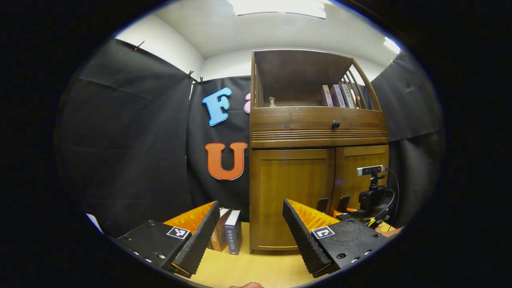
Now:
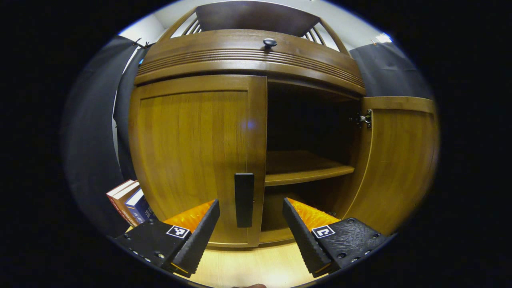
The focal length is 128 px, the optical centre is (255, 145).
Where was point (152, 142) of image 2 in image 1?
[273, 185]
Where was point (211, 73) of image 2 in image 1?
[308, 147]
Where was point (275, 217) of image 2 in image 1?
hidden
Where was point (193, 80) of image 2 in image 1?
[300, 152]
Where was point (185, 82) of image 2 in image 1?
[295, 152]
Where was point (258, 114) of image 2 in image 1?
[332, 169]
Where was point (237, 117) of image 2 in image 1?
[322, 171]
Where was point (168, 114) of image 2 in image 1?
[286, 170]
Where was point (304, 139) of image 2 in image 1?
hidden
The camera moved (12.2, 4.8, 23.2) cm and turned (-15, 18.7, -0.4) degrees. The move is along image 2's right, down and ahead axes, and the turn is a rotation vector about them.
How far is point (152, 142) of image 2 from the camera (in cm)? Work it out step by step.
In image 1: (273, 185)
Lens distortion: too large to triangulate
Depth ≈ 18.9 cm
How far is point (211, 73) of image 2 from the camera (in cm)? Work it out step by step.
In image 1: (308, 147)
Lens distortion: too large to triangulate
Depth ≈ 18.6 cm
